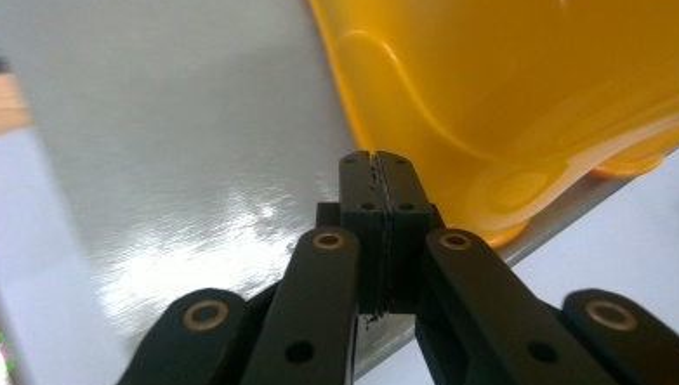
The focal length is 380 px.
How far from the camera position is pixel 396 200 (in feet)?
0.30

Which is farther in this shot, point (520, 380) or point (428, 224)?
point (428, 224)

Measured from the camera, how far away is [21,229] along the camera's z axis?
26.9 cm

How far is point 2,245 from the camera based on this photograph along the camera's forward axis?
26.4 centimetres

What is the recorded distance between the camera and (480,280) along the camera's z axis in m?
0.07

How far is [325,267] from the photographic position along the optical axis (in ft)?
0.23

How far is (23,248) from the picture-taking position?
0.27 metres

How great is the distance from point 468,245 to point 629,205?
0.43m

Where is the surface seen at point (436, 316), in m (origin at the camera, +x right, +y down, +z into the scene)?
(0.020, 0.026, 0.078)

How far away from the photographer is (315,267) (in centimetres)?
7.0

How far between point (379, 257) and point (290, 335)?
3.9 centimetres

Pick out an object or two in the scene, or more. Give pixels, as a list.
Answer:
- metal shelf (179,155)
- yellow boots (535,85)

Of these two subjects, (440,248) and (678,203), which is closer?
(440,248)

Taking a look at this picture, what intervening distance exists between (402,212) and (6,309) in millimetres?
302

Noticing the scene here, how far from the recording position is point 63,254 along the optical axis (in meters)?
0.27

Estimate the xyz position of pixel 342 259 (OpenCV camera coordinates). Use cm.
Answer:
(0.1, 1.3, 7.3)

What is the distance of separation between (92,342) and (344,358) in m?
0.28

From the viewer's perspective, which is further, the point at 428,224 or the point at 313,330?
the point at 428,224
